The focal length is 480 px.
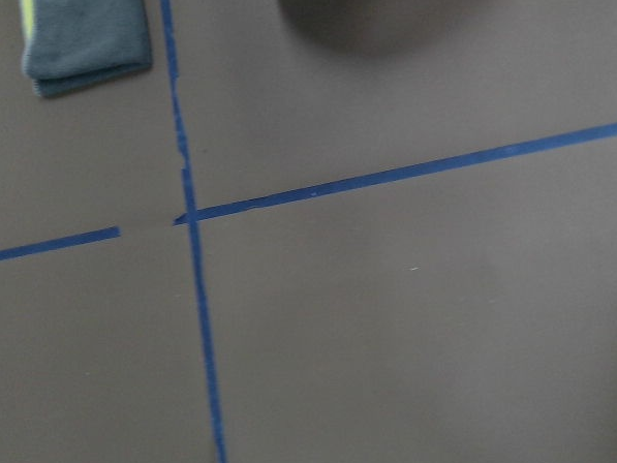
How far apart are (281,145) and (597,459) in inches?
13.97

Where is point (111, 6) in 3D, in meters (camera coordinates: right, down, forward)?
(-0.183, -0.209, 0.447)

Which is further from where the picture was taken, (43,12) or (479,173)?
(43,12)

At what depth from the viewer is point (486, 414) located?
0.375 m

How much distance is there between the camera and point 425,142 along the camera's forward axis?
1.307 feet

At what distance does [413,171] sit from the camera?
0.398 m

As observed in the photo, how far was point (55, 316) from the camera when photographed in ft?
1.476

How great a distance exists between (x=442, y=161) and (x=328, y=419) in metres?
0.234

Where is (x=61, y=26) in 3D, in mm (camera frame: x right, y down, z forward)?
(-233, -194, 455)

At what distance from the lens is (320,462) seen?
395 mm

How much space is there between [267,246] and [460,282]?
165 millimetres

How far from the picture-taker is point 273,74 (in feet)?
1.401

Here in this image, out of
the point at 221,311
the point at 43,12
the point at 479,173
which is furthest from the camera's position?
the point at 43,12

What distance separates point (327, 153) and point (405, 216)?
86 millimetres

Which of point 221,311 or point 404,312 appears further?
point 221,311

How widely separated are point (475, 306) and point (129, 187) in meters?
0.323

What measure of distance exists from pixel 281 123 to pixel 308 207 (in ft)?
0.258

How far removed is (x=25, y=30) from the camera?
18.33 inches

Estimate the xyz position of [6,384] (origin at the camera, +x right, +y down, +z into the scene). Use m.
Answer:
(-0.287, 0.146, 0.454)

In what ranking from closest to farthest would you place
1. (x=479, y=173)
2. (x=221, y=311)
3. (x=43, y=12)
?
(x=479, y=173)
(x=221, y=311)
(x=43, y=12)

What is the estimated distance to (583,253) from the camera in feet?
1.215

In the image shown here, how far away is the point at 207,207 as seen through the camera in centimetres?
43.0

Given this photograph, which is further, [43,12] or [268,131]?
[43,12]
